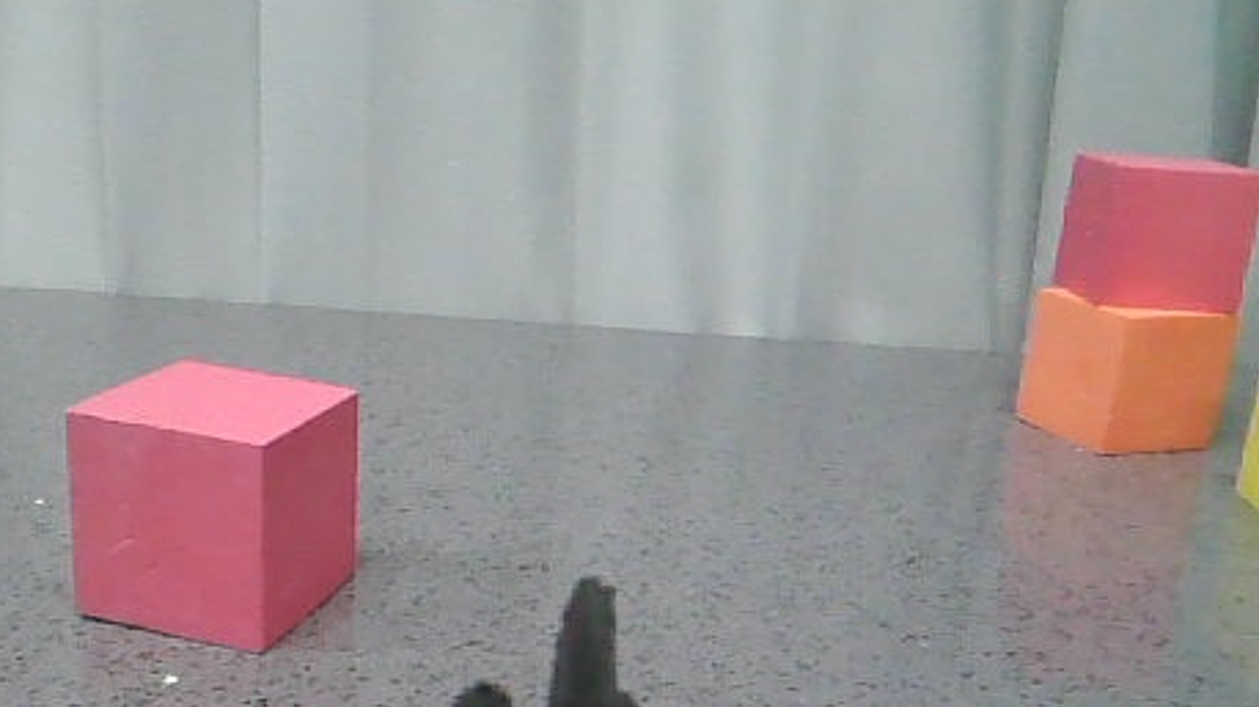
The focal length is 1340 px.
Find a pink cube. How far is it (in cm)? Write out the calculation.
Position in the image: (213, 471)
Edges: (73, 502), (356, 509)
Size in pixels = sqrt((356 - 73)^2 + (509 - 502)^2) = 283 px
True size: about 8.0 cm
Distance from the camera = focal length * true size / size in pixels = 1340 * 8.0 / 283 = 37.9 cm
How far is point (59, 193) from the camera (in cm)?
77.8
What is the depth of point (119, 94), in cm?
75.8
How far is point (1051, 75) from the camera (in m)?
0.732
